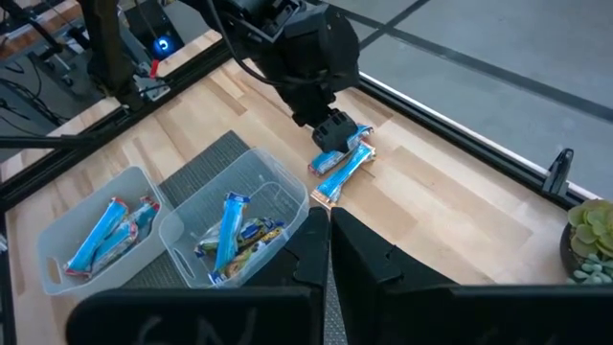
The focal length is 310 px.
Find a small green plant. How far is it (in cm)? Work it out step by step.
Location: (590, 216)
Edge pixels: (590, 200), (590, 253)
Size in pixels = 253 − 200 = 53 px
Actual size ≈ 5.7 cm
Distance from the camera = focal length × actual size ÷ size in pixels = 310 × 5.7 ÷ 53 = 33.3 cm
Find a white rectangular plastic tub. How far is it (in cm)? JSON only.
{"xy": [130, 186], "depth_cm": 55.2}
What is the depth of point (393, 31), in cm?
209.7
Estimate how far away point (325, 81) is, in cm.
42.1
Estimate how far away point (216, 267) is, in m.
0.45
